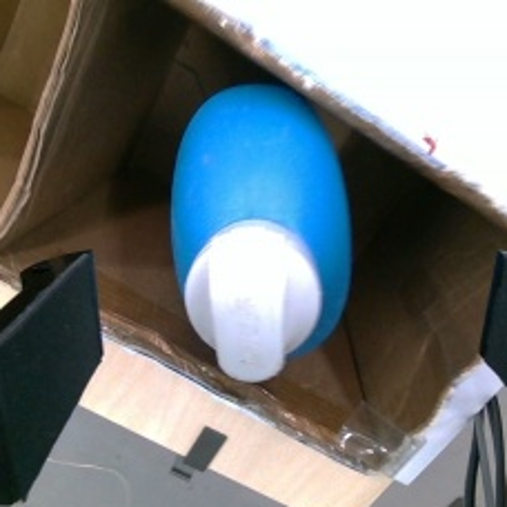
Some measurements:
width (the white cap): 3.2cm
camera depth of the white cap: 10.8cm
